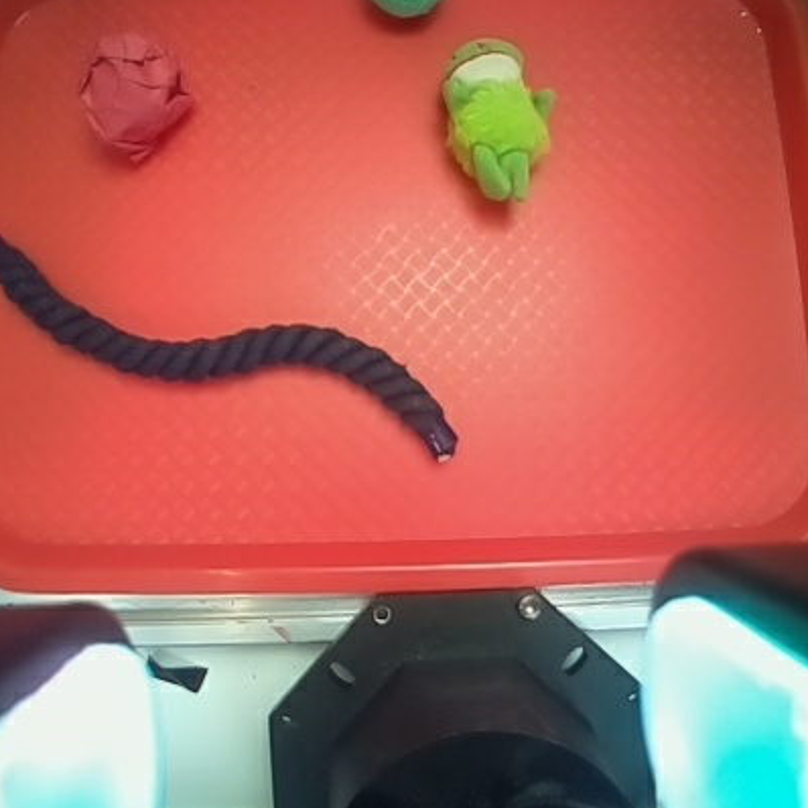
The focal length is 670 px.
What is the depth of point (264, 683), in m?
0.281
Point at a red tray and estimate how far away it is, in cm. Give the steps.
Position in the image: (802, 185)
Edge pixels: (386, 20), (396, 590)
Apparent size = √((396 - 386)² + (590 - 20)²) = 570 px
True size ≈ 25.6 cm
Distance from the camera = focal length × true size / apparent size = 670 × 25.6 / 570 = 30.1 cm
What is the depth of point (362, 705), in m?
0.256
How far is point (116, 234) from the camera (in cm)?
29.8
